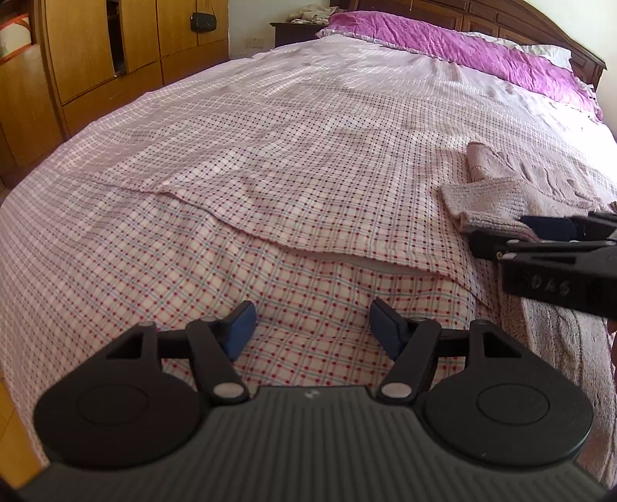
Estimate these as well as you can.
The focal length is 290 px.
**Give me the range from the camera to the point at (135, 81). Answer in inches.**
54.2 inches

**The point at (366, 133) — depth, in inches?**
12.3 inches

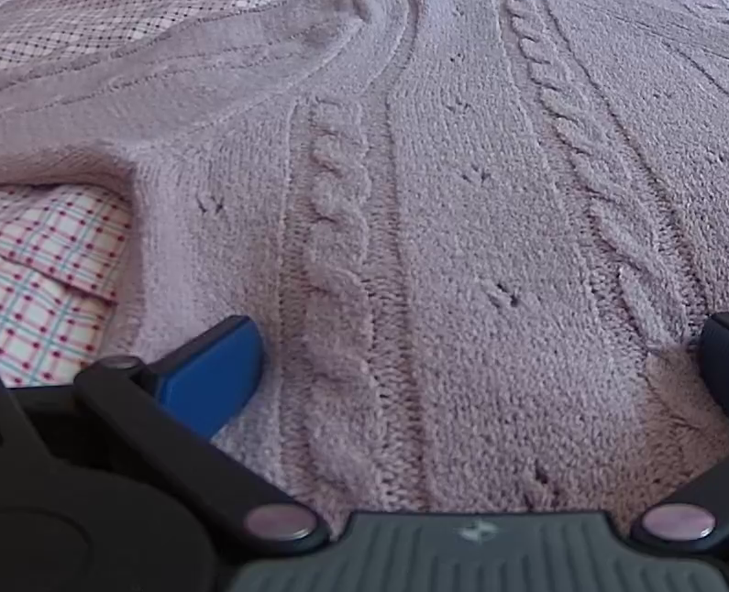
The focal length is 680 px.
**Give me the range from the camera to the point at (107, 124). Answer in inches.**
9.7 inches

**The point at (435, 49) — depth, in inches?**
11.2 inches

